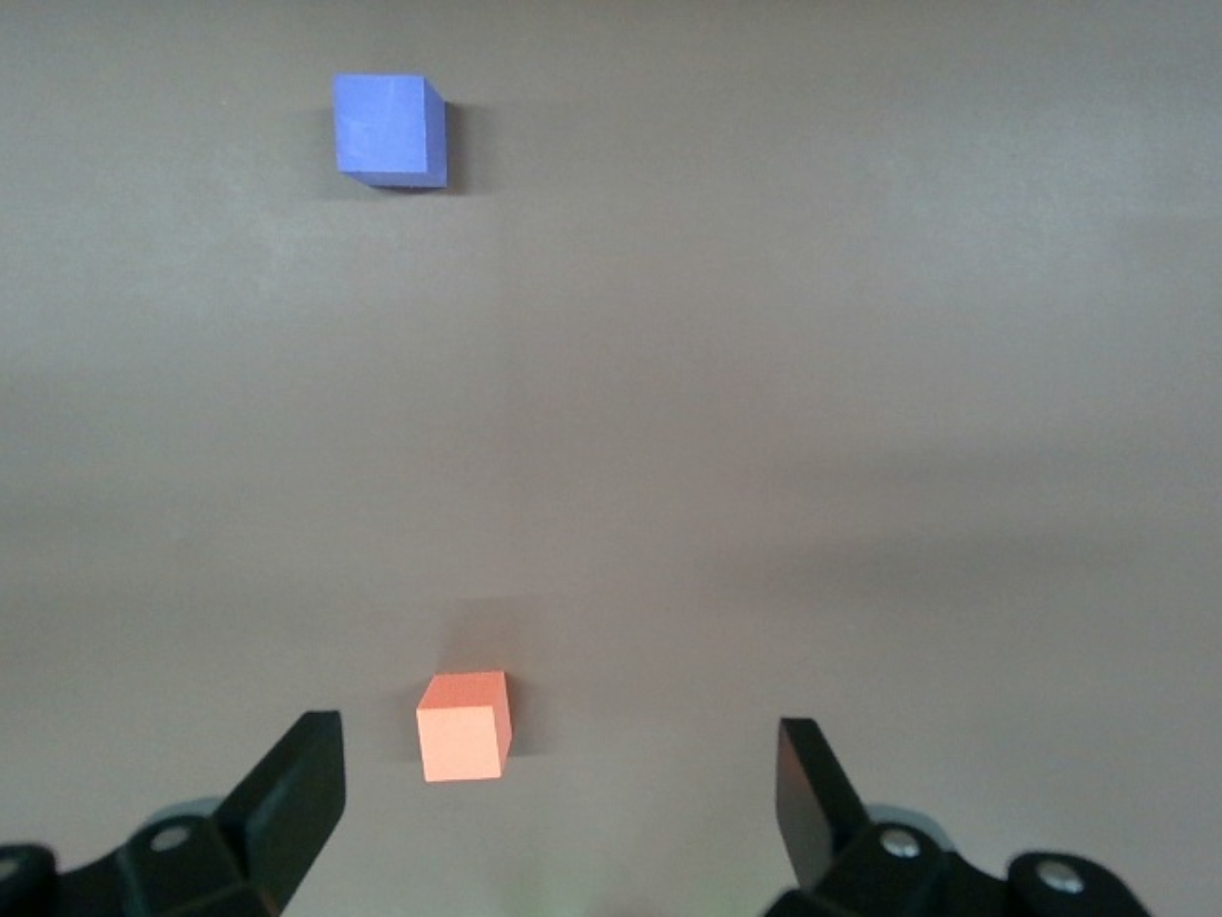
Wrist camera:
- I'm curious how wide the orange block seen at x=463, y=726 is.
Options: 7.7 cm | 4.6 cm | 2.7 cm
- 7.7 cm
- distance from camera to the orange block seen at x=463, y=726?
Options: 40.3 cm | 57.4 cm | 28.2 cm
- 57.4 cm
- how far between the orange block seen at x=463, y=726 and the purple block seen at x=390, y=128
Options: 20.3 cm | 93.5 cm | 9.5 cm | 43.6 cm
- 43.6 cm
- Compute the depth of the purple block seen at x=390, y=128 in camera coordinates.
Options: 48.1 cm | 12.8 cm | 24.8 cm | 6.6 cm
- 48.1 cm
